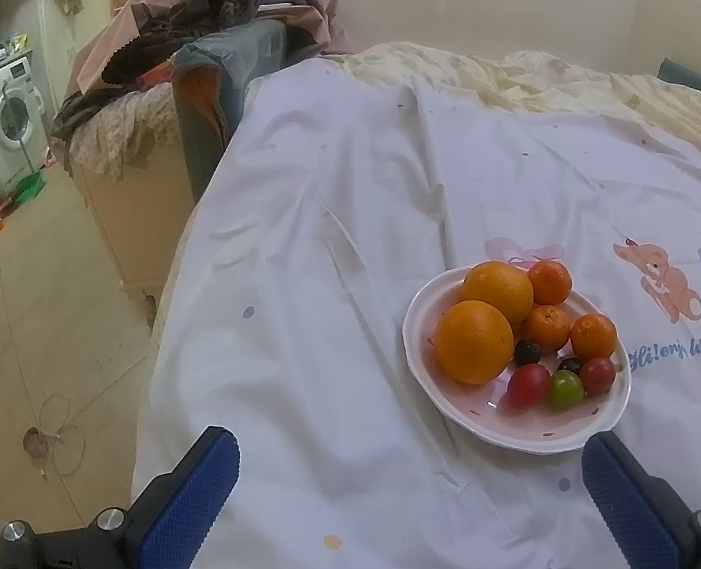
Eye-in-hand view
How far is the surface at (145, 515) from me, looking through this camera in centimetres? 6.4 cm
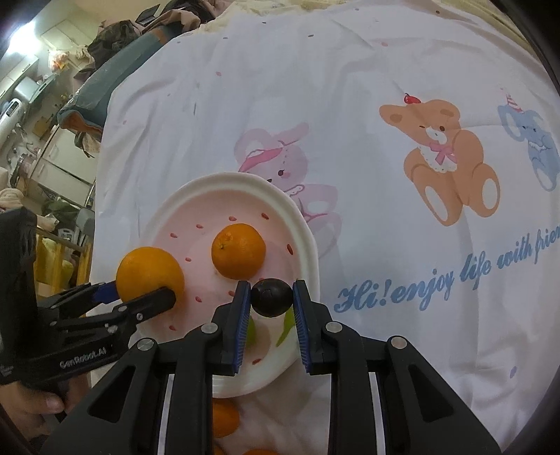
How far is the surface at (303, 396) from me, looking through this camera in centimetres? 12.2 cm
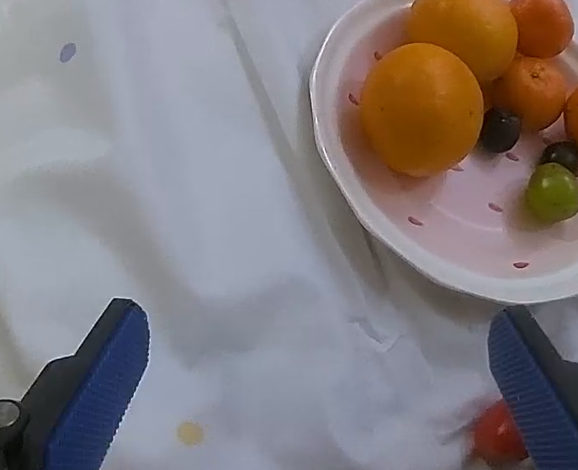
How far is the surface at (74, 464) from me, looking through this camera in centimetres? 7.9 cm
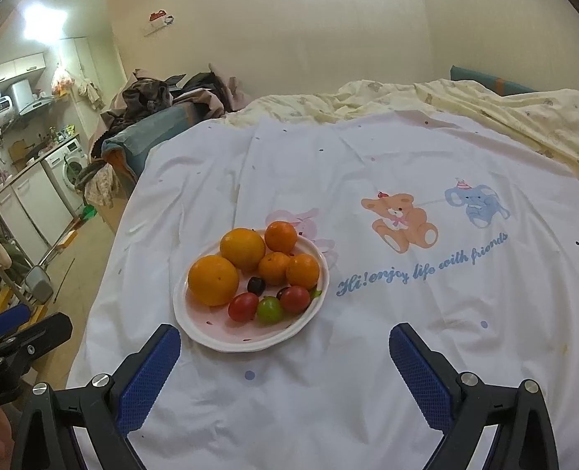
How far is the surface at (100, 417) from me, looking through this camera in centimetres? 4.1 cm
